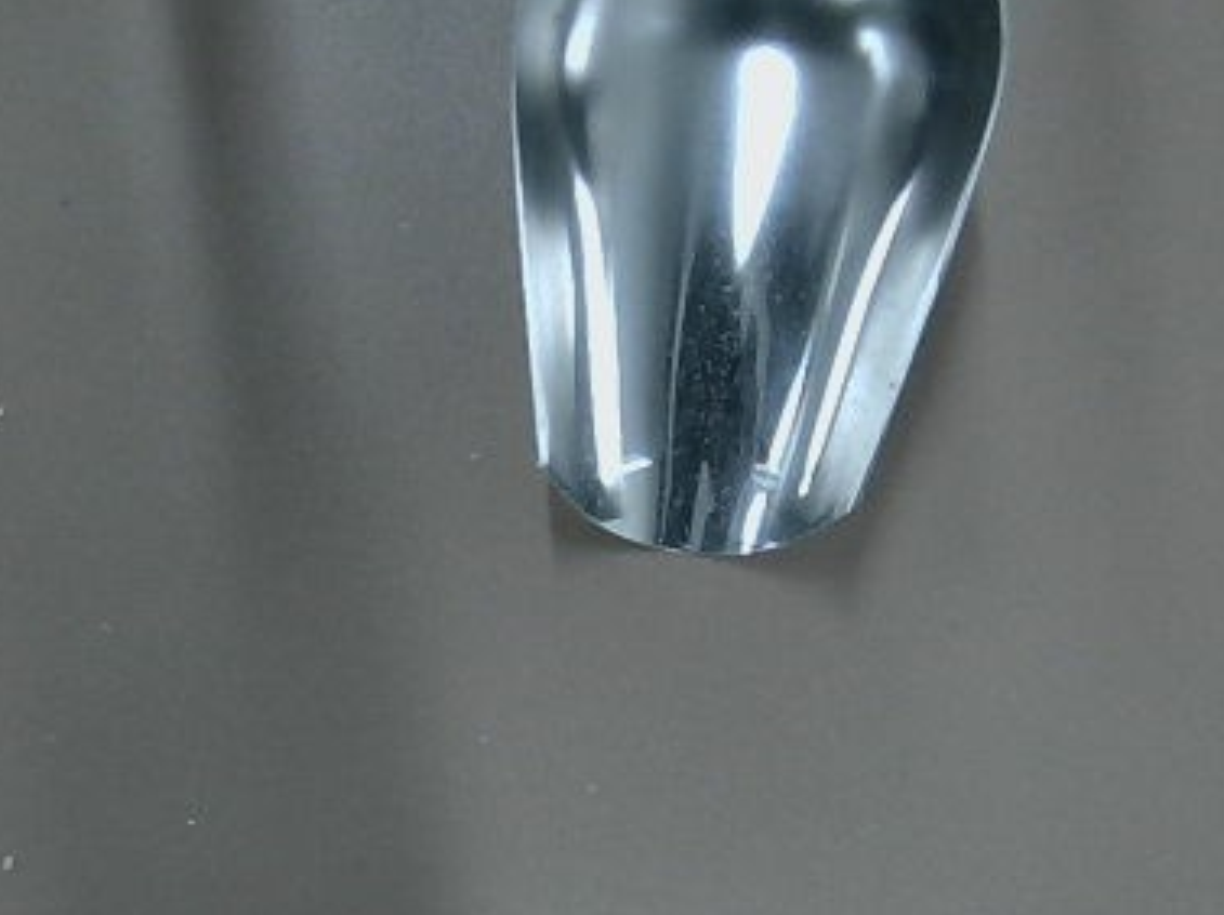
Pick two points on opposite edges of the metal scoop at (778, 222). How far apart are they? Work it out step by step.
True size ≈ 8.8 cm
Edges: (521, 222), (959, 222)
Size in the image = 959 - 521 = 438 px
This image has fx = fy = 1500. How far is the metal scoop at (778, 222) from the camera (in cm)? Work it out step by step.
Distance = focal length · true size / size in the image = 1500 · 8.8 / 438 = 30.1 cm
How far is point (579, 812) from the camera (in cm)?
33.3
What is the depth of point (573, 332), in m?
0.31
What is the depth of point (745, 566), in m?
0.33
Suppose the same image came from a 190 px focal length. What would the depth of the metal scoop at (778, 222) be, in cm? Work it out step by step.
Distance = focal length · true size / size in the image = 190 · 8.8 / 438 = 3.8 cm
